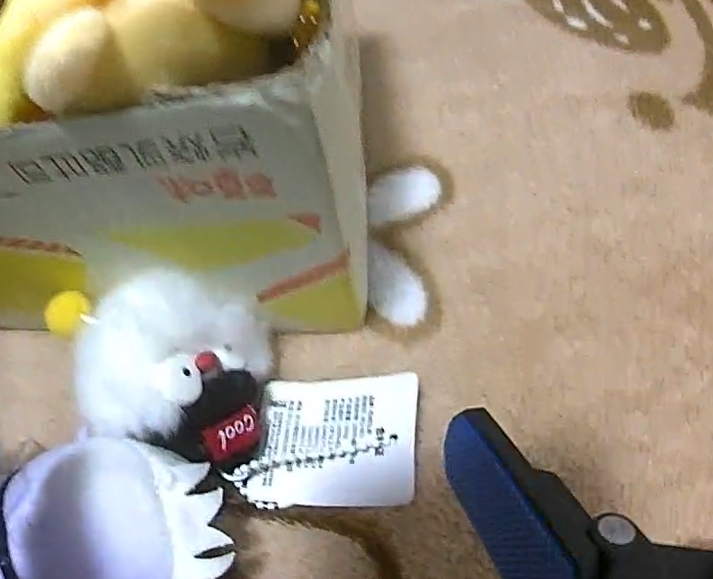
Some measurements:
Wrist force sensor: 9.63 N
(1) Distance from camera: which is greater, the paper tag @ (340,441) or the open cardboard box @ (133,208)? Answer in a sentence.
Solution: My answer is the paper tag.
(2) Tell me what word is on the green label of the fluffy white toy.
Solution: The label is red; it says "Cool".
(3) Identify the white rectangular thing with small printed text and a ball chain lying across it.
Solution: It is a tag attached to the fluffy toy.
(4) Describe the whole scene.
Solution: An open cardboard box holding something yellow and plush sits on a tan, brown-patterned fuzzy surface, with two white rounded shapes sticking out beside it. In front of it are a fluffy white toy with a printed tag and ball chain, and a pale lavender and white item. A blue and black gripper finger reaches in from the lower right.
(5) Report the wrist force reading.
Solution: 9.63 N
